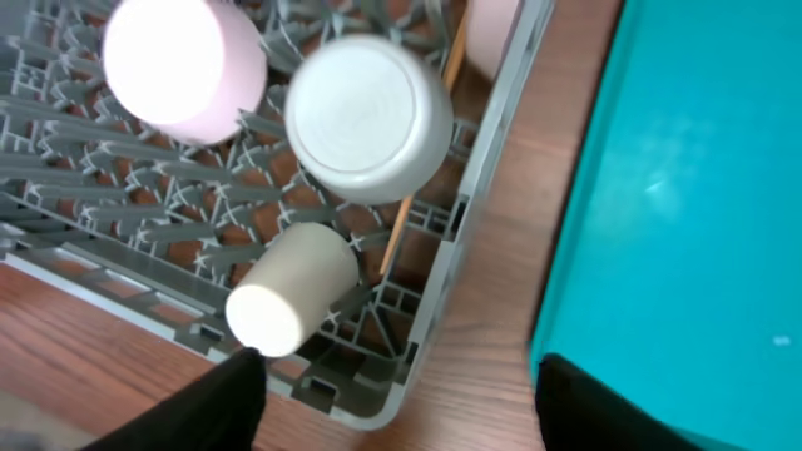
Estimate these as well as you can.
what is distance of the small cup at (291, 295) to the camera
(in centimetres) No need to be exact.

26 cm

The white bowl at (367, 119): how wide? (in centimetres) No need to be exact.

11 cm

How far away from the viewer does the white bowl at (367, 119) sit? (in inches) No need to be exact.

10 in

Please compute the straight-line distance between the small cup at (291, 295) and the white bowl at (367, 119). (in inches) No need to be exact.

5 in

